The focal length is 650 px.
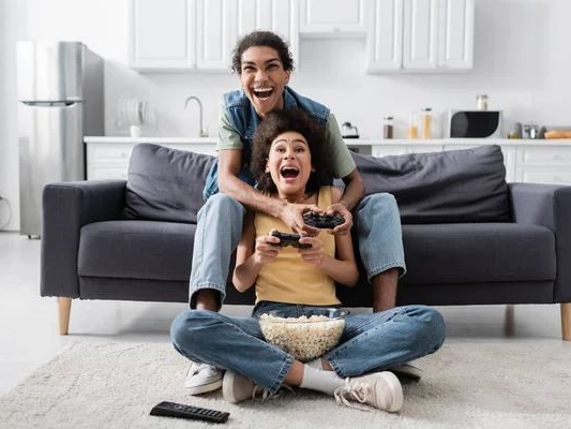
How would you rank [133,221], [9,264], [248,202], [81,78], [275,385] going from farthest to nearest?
[81,78], [9,264], [133,221], [248,202], [275,385]

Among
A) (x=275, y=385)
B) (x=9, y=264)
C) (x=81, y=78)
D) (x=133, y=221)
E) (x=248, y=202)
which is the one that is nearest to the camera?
(x=275, y=385)

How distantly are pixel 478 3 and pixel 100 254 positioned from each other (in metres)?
4.32

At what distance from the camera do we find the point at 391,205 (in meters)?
2.00

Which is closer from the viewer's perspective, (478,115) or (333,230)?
(333,230)

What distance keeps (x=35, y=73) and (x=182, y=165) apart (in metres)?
2.90

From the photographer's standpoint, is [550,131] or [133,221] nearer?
[133,221]

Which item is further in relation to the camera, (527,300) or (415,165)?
(415,165)

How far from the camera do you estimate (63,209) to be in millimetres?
2328

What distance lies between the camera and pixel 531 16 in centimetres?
545

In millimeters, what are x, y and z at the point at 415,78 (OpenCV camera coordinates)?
(1104, -1154, 5498)

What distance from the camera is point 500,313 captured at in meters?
2.78

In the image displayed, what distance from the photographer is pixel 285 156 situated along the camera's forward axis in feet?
6.24

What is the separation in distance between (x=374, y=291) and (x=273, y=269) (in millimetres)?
324

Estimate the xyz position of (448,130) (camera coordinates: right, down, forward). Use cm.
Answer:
(134, -69, 532)

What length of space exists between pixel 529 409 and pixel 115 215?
1739mm

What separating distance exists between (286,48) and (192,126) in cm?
356

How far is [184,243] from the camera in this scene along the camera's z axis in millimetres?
2279

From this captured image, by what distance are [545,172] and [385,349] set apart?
148 inches

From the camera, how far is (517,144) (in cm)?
491

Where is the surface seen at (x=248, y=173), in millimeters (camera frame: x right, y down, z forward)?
(-127, -140, 2189)

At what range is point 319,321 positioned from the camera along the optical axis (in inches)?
66.9

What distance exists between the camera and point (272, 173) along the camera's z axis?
6.41 ft
